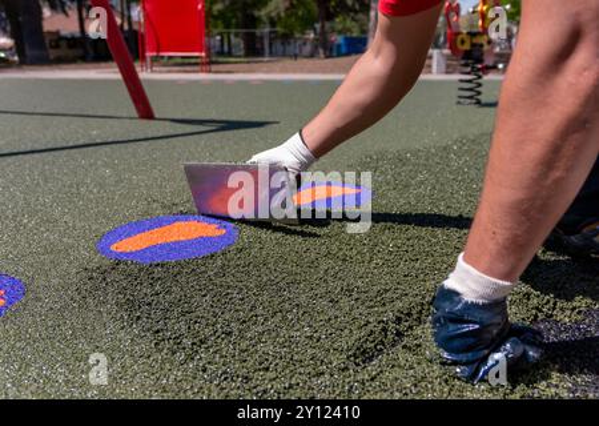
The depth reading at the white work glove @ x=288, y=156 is 6 ft.
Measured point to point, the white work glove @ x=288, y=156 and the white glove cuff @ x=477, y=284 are 2 ft apart.
